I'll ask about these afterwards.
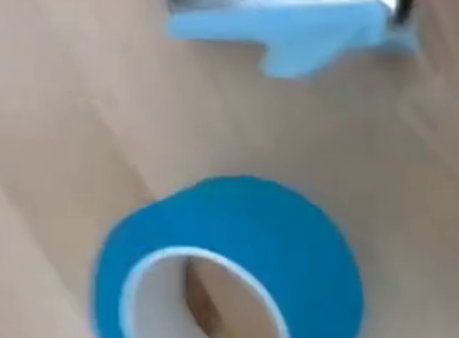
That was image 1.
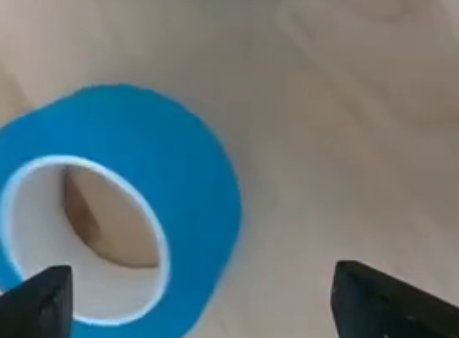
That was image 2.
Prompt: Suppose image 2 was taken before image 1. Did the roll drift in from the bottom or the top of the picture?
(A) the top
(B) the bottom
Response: A

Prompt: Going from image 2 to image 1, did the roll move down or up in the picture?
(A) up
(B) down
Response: B

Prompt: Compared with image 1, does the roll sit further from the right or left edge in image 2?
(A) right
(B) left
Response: A

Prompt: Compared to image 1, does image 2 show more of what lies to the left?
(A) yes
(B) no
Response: B

